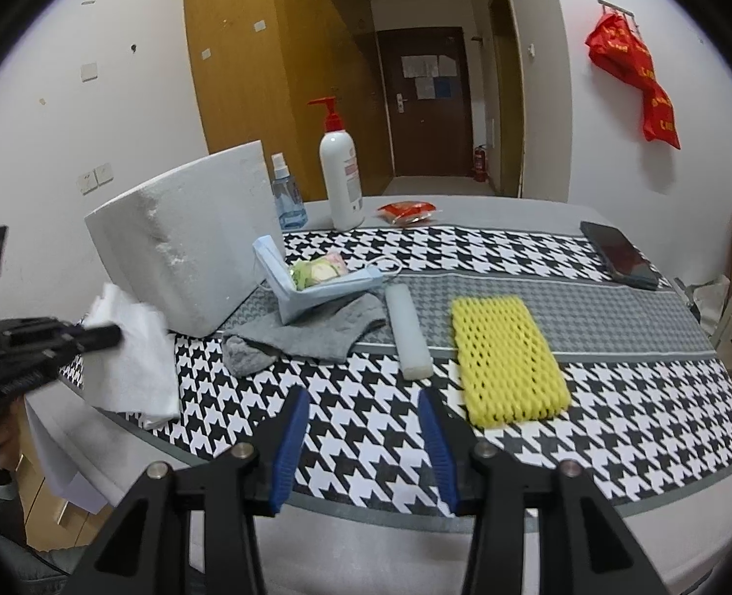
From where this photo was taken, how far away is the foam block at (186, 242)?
Approximately 9.1 inches
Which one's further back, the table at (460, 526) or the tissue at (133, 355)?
The tissue
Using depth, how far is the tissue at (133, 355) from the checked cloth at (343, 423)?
Approximately 6.7 inches
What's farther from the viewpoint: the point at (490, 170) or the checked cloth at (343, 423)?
The point at (490, 170)
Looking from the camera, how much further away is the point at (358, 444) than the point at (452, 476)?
Approximately 4.0 inches
